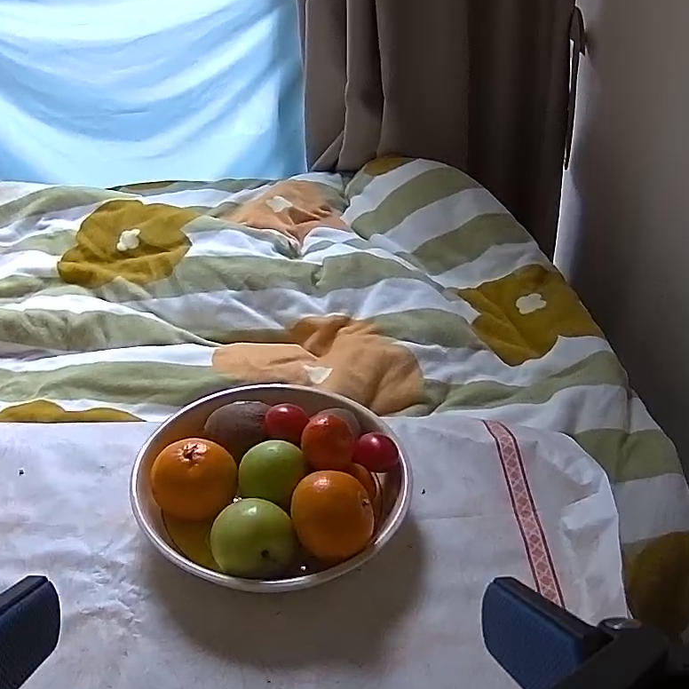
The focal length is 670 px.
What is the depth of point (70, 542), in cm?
47.2
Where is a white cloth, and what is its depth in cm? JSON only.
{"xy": [79, 591], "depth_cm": 43.8}
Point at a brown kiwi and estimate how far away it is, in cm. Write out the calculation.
Position in the image: (239, 423)
Opposite edges: (204, 428), (265, 428)
Size in pixels = 265 - 204 = 61 px
True size ≈ 4.8 cm
Depth = focal length · true size / size in pixels = 670 · 4.8 / 61 = 52.7 cm
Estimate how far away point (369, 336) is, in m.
0.930
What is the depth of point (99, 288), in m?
1.082
